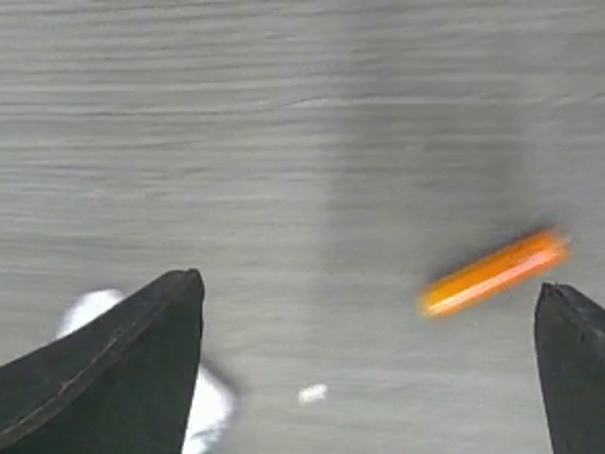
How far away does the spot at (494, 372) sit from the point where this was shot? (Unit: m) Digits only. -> 0.239
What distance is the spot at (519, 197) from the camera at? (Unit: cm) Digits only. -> 22.9
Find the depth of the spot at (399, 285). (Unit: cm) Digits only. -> 24.5
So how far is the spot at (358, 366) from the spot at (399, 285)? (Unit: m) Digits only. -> 0.029
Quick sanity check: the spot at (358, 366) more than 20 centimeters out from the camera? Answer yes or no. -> Yes.
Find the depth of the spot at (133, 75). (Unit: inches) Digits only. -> 10.3
